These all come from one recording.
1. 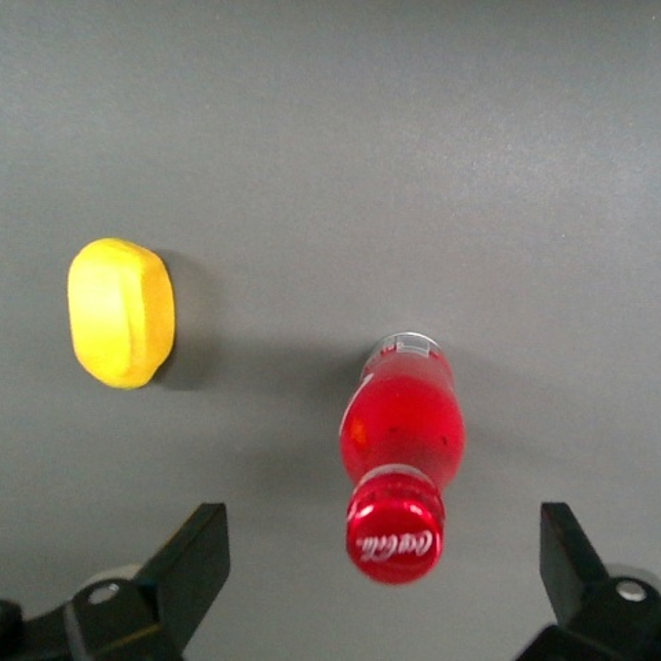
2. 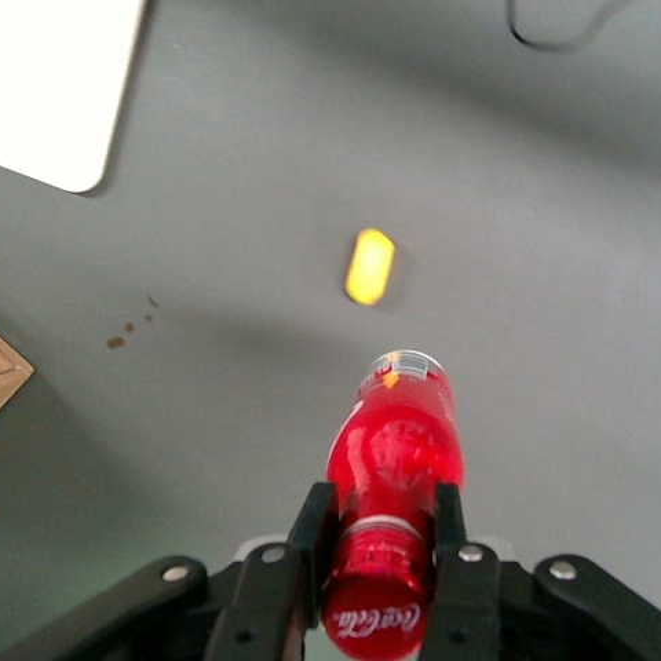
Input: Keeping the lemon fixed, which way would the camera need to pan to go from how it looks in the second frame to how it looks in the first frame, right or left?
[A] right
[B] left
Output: [A] right
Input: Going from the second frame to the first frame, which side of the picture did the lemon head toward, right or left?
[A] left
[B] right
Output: [A] left
